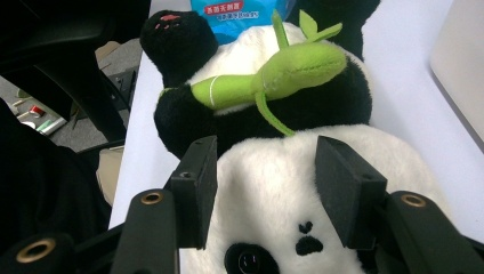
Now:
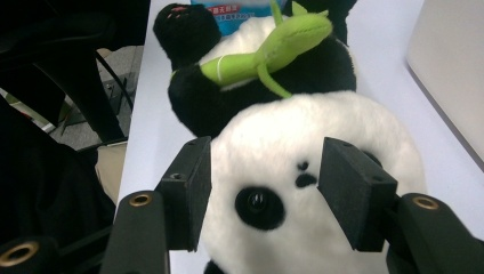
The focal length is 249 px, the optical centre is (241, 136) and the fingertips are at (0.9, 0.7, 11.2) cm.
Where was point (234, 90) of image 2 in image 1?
[229, 115]
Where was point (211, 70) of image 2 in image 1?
[203, 93]
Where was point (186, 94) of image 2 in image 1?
[173, 122]
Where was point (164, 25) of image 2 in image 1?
[151, 37]
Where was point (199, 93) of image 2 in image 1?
[188, 120]
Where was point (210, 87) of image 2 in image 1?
[201, 113]
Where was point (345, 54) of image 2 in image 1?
[360, 79]
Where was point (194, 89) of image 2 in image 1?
[182, 116]
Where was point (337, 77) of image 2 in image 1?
[348, 105]
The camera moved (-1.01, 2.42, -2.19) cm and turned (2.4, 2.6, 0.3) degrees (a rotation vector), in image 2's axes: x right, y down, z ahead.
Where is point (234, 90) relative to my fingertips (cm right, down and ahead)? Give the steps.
Match in image 1: (229, 115)
Lens distortion: small
Without the rotation = (229, 115) rotated by (-2.4, -2.6, -0.3) degrees = (218, 126)
Parallax in y = 126 - 90 = 36 px
Pixels from centre = 126 - 136 = -10 px
Depth = (focal length * move down - pixels from centre * move ahead) / parallax = (249 * 2.42 - (-10) * (-2.19)) / 36 = (602.58 - 21.9) / 36 = 580.68 / 36 = 16.1 cm
Right of the camera = (x - centre x) * depth / focal length = (234 - 241) * 16.1 / 249 = -0.5 cm
Down from the camera = (y - centre y) * depth / focal length = (90 - 136) * 16.1 / 249 = -3.0 cm
From the fingertips = (right, down, depth) - fingertips = (-0.5, -3.0, 16.1) - (0.9, 0.7, 11.2) = (-1.4, -3.7, 4.9) cm
Would the fingertips close on that exact spot? no
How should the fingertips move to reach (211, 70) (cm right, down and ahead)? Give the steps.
Match in image 1: (203, 93)
Lens distortion: small
Without the rotation = (203, 93) rotated by (-2.4, -2.6, -0.3) degrees = (191, 104)
Parallax in y = 104 - 70 = 34 px
Pixels from centre = 104 - 136 = -32 px
Depth = (focal length * move down - pixels from centre * move ahead) / parallax = (249 * 2.42 - (-32) * (-2.19)) / 34 = (602.58 - 70.08) / 34 = 532.5 / 34 = 15.7 cm
Right of the camera = (x - centre x) * depth / focal length = (211 - 241) * 15.7 / 249 = -1.9 cm
Down from the camera = (y - centre y) * depth / focal length = (70 - 136) * 15.7 / 249 = -4.2 cm
From the fingertips = (right, down, depth) - fingertips = (-1.9, -4.2, 15.7) - (0.9, 0.7, 11.2) = (-2.8, -4.9, 4.5) cm
Would the fingertips close on that exact spot? no
